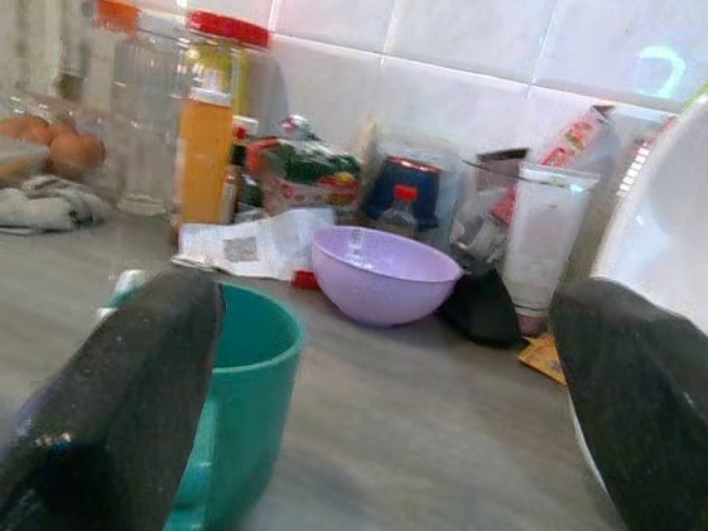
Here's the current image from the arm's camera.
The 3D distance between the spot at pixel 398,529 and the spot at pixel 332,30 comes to 0.620 meters.
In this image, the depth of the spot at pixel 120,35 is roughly 0.766 meters.
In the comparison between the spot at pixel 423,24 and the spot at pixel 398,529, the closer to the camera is the spot at pixel 398,529.
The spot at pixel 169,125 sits 0.635 meters from the camera.
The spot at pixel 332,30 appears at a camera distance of 0.678 meters.
